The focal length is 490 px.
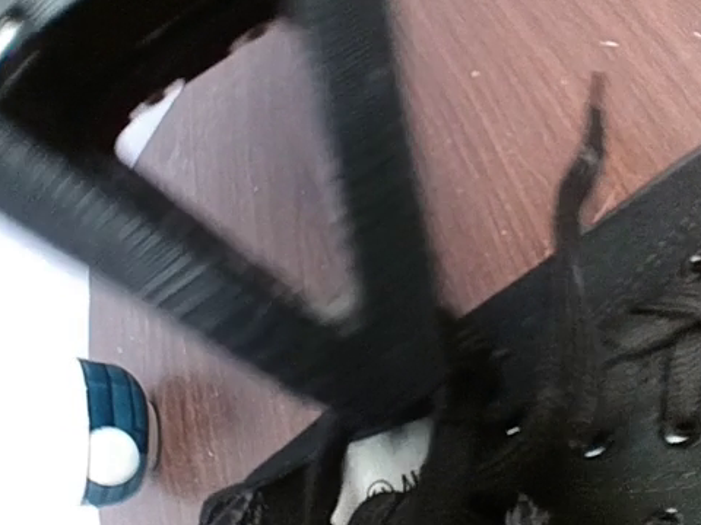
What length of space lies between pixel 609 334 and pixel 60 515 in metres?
0.580

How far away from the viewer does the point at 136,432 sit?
303mm

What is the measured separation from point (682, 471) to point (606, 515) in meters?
0.017

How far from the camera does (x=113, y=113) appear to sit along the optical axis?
0.221 feet

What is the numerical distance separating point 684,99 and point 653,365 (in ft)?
0.322

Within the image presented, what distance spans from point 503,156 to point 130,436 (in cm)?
28.7

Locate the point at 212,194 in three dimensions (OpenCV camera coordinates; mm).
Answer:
(-99, -48, 341)

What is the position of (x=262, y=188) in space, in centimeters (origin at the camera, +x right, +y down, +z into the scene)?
(-5.3, -4.4, 28.9)

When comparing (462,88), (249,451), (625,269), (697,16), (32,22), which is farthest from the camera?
(249,451)

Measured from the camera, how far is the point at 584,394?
0.260 feet

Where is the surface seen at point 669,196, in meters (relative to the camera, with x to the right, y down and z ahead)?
(0.072, -0.015, 0.094)

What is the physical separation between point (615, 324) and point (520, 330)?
0.027m

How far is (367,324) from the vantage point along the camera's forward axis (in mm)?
58

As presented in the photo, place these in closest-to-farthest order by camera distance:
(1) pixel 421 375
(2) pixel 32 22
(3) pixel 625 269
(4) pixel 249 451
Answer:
1. (2) pixel 32 22
2. (1) pixel 421 375
3. (3) pixel 625 269
4. (4) pixel 249 451

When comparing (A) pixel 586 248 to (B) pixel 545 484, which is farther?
(A) pixel 586 248

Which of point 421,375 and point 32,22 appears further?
point 421,375

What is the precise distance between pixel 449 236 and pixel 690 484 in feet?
0.415

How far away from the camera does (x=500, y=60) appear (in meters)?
0.178

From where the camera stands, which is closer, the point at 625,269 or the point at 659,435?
the point at 659,435

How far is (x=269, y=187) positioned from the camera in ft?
0.927

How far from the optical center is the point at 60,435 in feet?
0.921

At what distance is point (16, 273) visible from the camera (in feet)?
1.796

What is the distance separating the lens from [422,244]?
0.186ft
